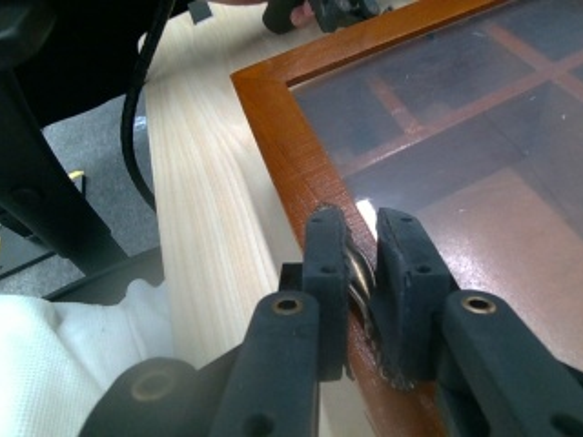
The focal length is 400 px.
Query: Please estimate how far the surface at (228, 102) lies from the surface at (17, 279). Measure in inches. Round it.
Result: ~52 inches
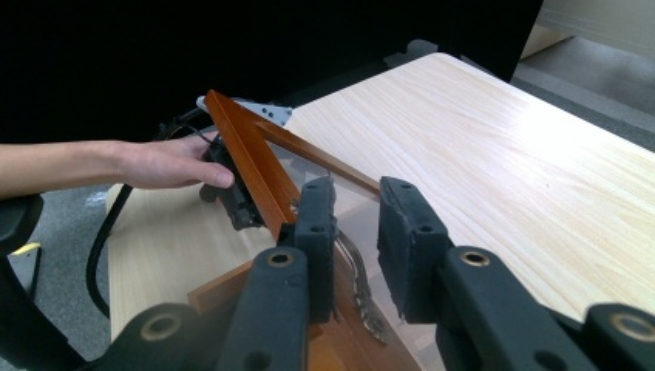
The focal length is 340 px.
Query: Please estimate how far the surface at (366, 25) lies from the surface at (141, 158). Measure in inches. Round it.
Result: ~47 inches
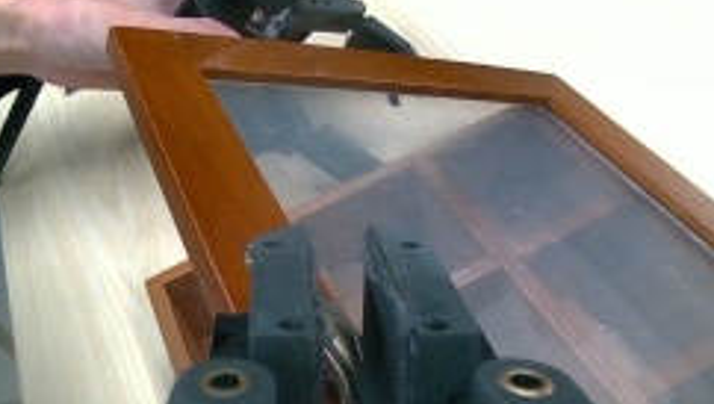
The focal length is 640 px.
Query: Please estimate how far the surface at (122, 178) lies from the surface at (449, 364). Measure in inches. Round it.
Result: ~14 inches
